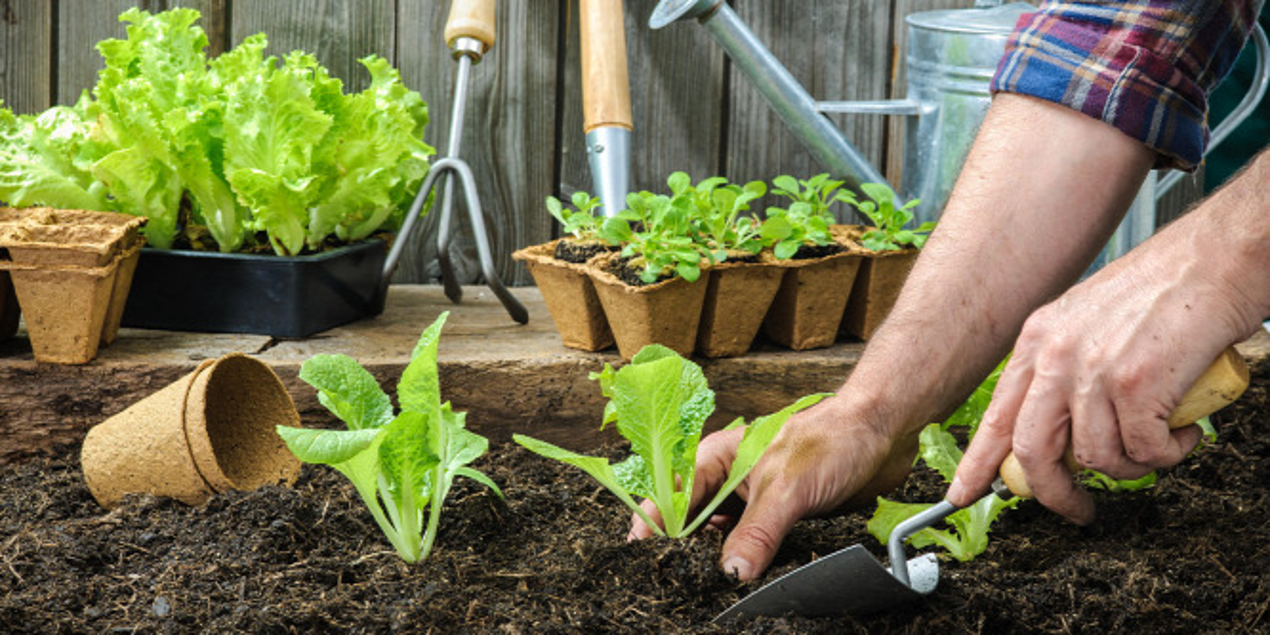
Please, the length of the empty peat pot located at <195, 437>? Answer in a sentence. The longest visible dimension of the empty peat pot located at <195, 437> is 12.4 cm.
Would you mind estimating how wide the empty peat pot located at <195, 437> is? Answer in a sentence. The width across the empty peat pot located at <195, 437> works out to 6.7 cm.
the depth at the black plastic tray located at <256, 290>? Answer in a sentence. The depth of the black plastic tray located at <256, 290> is 114.1 cm.
How do the garden tool located at <921, 573> and the row of peat pot located at <723, 302> compare in size? Which is bigger? Answer in a sentence. Physically, out of the row of peat pot located at <723, 302> and the garden tool located at <921, 573>, the larger is the garden tool.
Along the viewing direction, how far away is the garden tool located at <921, 573>? Answer in a sentence. The camera is separated from the garden tool located at <921, 573> by 85.4 cm.
The row of peat pot located at <723, 302> and the empty peat pot located at <195, 437>: which of them is farther from the lens? Answer in a sentence. As for the row of peat pot located at <723, 302> and the empty peat pot located at <195, 437>, the farther away is the row of peat pot.
